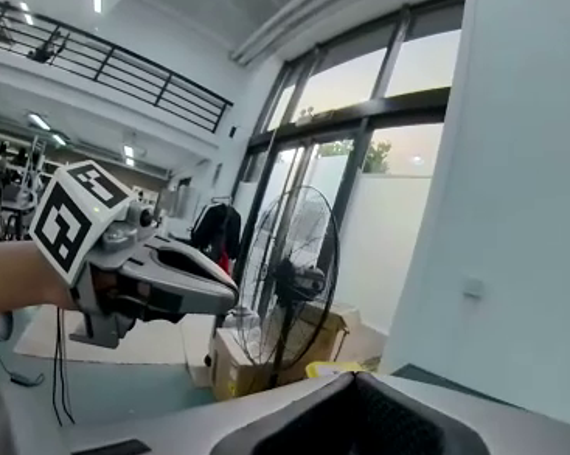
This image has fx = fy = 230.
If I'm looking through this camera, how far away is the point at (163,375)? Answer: The camera is 5.2 ft from the point at (163,375).
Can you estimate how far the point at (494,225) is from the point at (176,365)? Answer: ~7.9 ft
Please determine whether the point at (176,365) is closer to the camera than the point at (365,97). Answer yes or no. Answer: yes
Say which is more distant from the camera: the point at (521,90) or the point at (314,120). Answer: Farther: the point at (314,120)
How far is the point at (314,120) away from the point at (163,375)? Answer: My estimate is 9.6 ft.
